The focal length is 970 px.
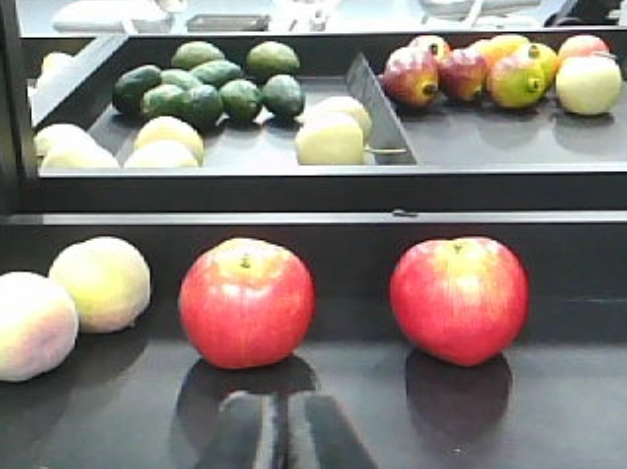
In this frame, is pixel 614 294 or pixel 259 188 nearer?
pixel 614 294

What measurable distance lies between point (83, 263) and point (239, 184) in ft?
0.658

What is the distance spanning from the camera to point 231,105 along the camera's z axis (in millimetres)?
1285

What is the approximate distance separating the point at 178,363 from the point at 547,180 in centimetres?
38.0

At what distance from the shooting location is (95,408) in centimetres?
66.7

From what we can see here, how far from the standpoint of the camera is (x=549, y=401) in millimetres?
667

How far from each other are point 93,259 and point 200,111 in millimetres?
539

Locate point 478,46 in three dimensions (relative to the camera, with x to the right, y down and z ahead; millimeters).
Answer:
(235, -272, 1416)

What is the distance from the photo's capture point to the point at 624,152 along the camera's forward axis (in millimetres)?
1167

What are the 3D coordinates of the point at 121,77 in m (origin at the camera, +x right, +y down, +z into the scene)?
(-0.269, -0.219, 1.350)

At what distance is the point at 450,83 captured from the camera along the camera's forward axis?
1368 millimetres

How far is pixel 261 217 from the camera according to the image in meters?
0.803

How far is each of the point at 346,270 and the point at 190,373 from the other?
0.544 ft

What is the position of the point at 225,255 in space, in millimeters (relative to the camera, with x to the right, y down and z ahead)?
(-64, 15, 699)

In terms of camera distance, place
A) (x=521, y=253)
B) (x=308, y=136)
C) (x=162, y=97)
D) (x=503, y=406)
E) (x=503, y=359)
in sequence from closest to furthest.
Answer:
(x=503, y=406), (x=503, y=359), (x=521, y=253), (x=308, y=136), (x=162, y=97)

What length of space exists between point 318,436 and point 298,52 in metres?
1.473

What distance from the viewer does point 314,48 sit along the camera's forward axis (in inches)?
60.65

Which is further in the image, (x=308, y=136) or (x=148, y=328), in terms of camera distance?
(x=308, y=136)

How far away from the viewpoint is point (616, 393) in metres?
0.676

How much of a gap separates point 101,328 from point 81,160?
25.7cm

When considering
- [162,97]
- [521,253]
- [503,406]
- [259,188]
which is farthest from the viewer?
[162,97]

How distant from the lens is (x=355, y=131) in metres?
1.028
